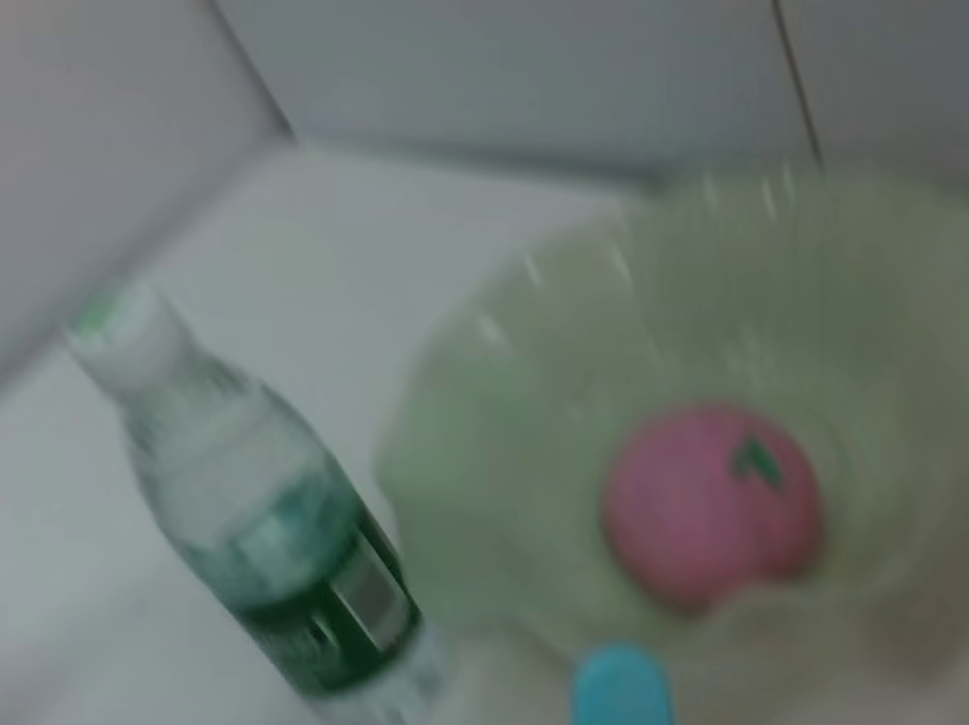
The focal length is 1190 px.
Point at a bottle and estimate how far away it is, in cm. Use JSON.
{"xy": [250, 498], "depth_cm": 36.2}
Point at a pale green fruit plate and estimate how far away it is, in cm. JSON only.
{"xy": [795, 295], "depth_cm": 44.3}
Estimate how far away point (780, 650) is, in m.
0.375
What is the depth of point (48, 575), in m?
0.602
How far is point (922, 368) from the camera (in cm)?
39.8
